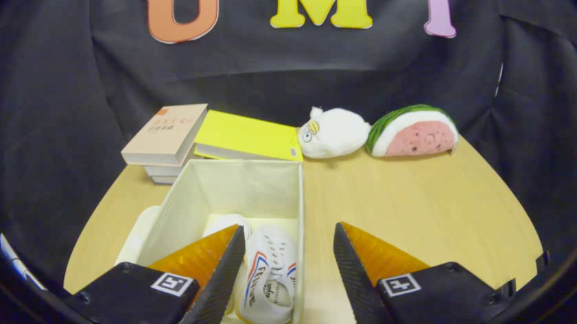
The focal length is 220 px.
Operator: If the yellow book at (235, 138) drifted to the left in the image and the white plush toy didn't move, would the two get closer horizontally?
Robot: No
Operator: Is pulling the watermelon-slice plush to the left in the photo a way to move it away from the yellow book?
Robot: No
